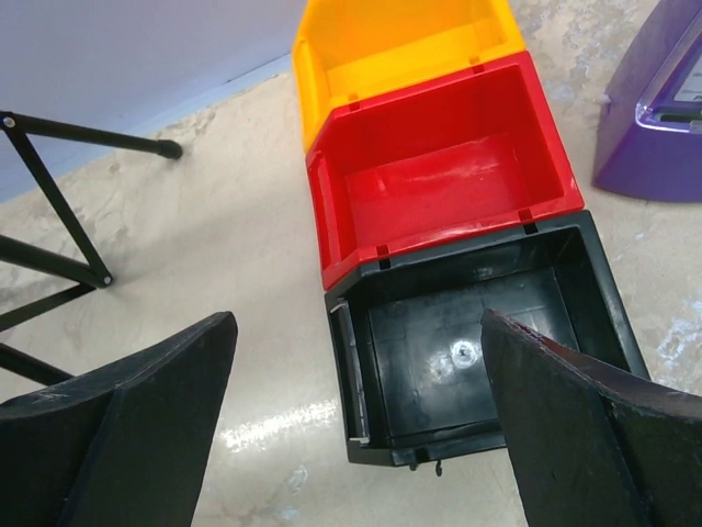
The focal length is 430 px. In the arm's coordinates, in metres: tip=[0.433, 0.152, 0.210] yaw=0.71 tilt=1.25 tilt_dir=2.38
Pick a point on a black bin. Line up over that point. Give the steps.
Black bin: at (406, 313)
Going straight down, the gripper lands at: (428, 380)
Offset right in the image ≈ -0.015 m
Offset up in the image ≈ 0.050 m
Image right, in the arm's axes = (cos(yaw), sin(yaw)) = (cos(0.71), sin(0.71)) = (0.758, 0.652)
Image up, in the arm's axes = (-sin(yaw), cos(yaw)) = (-0.652, 0.758)
Move = offset right × image right + offset up × image up = -0.015 × (0.758, 0.652) + 0.050 × (-0.652, 0.758) = (-0.044, 0.028) m
Target = tip + move = (0.433, 0.152) + (-0.044, 0.028) = (0.389, 0.180) m
Distance to move = √((-0.044)² + 0.028²) = 0.052 m
Lined up before the move (within 0.02 m)? 0.052 ≥ 0.02, so no
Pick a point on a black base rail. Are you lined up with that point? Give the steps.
Black base rail: at (91, 275)
Going straight down, the gripper lands at: (428, 380)
Offset right in the image ≈ -0.296 m
Offset up in the image ≈ 0.096 m
Image right, in the arm's axes = (cos(yaw), sin(yaw)) = (cos(0.71), sin(0.71)) = (0.758, 0.652)
Image up, in the arm's axes = (-sin(yaw), cos(yaw)) = (-0.652, 0.758)
Move = offset right × image right + offset up × image up = -0.296 × (0.758, 0.652) + 0.096 × (-0.652, 0.758) = (-0.287, -0.120) m
Target = tip + move = (0.433, 0.152) + (-0.287, -0.120) = (0.146, 0.032) m
Distance to move = √((-0.287)² + (-0.120)²) = 0.311 m
Lined up (within 0.02 m)? 0.311 ≥ 0.02, so no
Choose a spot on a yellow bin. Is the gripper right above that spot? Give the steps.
Yellow bin: at (359, 49)
Going straight down, the gripper lands at: (428, 380)
Offset right in the image ≈ -0.045 m
Offset up in the image ≈ 0.300 m
Image right, in the arm's axes = (cos(yaw), sin(yaw)) = (cos(0.71), sin(0.71)) = (0.758, 0.652)
Image up, in the arm's axes = (-sin(yaw), cos(yaw)) = (-0.652, 0.758)
Move = offset right × image right + offset up × image up = -0.045 × (0.758, 0.652) + 0.300 × (-0.652, 0.758) = (-0.230, 0.198) m
Target = tip + move = (0.433, 0.152) + (-0.230, 0.198) = (0.203, 0.350) m
Distance to move = √((-0.230)² + 0.198²) = 0.303 m
Lined up (within 0.02 m)? 0.303 ≥ 0.02, so no
